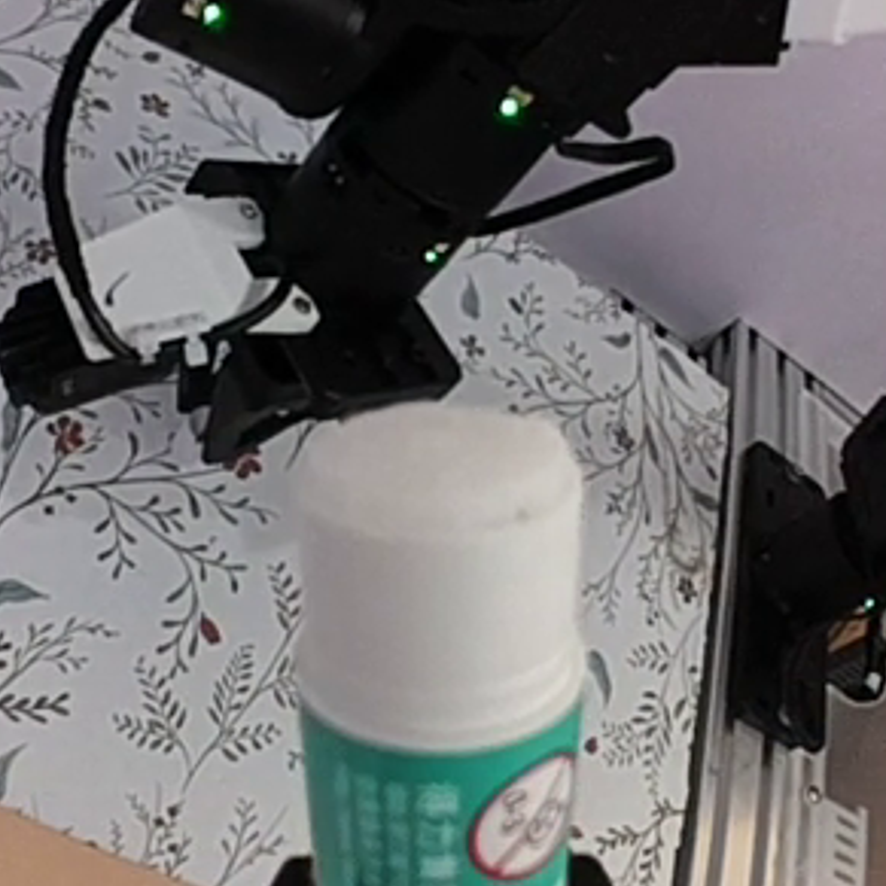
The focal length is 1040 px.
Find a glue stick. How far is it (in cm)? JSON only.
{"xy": [439, 662], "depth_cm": 5.6}
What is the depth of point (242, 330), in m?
0.30
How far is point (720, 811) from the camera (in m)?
0.46
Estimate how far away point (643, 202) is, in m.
0.68
